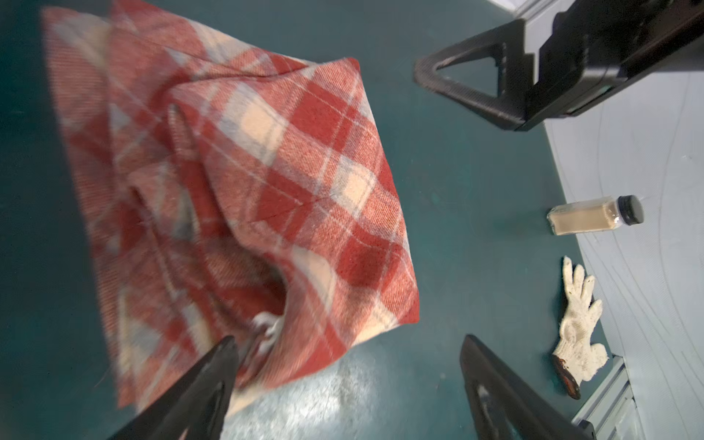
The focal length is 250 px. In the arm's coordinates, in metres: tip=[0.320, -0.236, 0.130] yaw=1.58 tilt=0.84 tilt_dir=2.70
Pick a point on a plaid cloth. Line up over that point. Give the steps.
Plaid cloth: at (233, 182)
Spot straight below the gripper: (278, 319)
Offset right in the image ≈ -0.045 m
Offset up in the image ≈ 0.091 m
Image right, in the arm's axes = (cos(yaw), sin(yaw)) = (cos(1.58), sin(1.58)) = (-0.009, 1.000)
Image up, in the arm's axes = (-sin(yaw), cos(yaw)) = (-1.000, -0.009)
Move = offset right · image right + offset up · image up = -0.045 · (-0.009, 1.000) + 0.091 · (-1.000, -0.009) = (-0.091, -0.046) m
New position = tip + move = (0.320, -0.236) + (-0.091, -0.046) = (0.229, -0.282) m
Distance to move = √((-0.091)² + (-0.046)²) = 0.102 m
Lined up before moving (within 0.02 m)? 0.102 ≥ 0.02, so no
